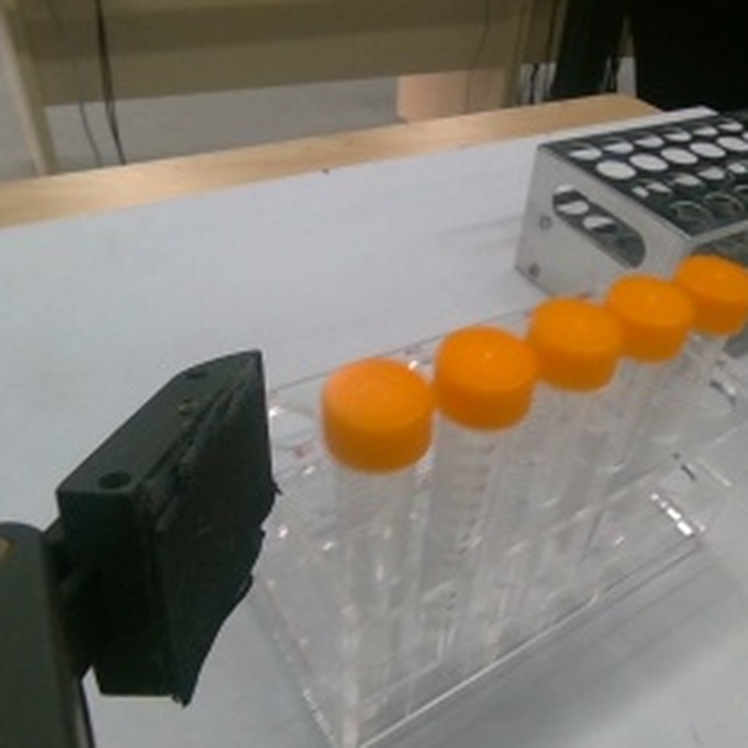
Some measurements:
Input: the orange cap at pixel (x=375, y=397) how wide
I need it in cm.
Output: 1.9 centimeters
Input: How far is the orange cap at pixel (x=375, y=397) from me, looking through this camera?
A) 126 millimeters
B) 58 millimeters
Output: A
